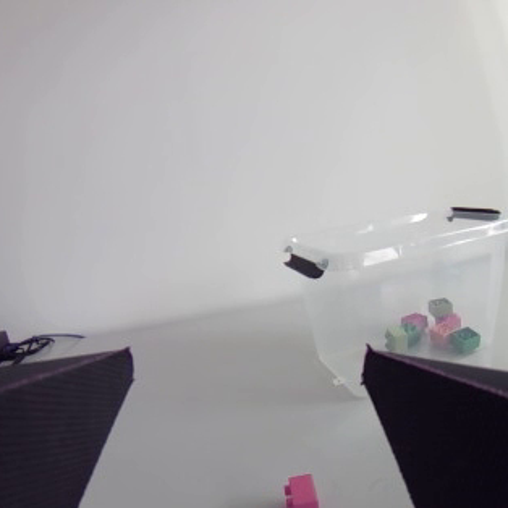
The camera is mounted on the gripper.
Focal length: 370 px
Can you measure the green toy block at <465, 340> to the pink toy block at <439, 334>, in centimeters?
Roughly 5 centimeters.
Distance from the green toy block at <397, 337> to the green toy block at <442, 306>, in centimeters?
Roughly 7 centimeters.
